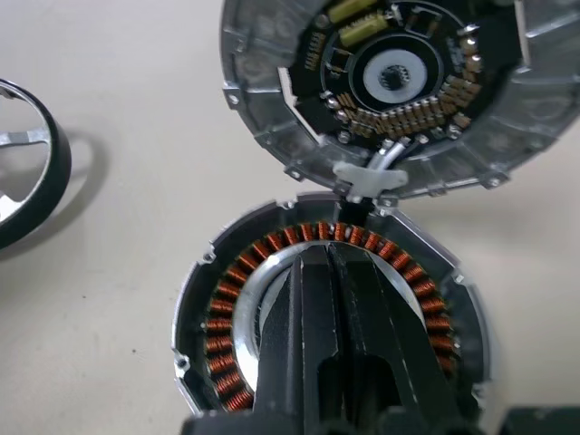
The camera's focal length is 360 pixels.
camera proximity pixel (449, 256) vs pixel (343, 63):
pixel (343, 63)
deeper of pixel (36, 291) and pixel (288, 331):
pixel (36, 291)
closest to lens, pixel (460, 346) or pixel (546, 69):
pixel (546, 69)
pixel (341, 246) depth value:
10 centimeters
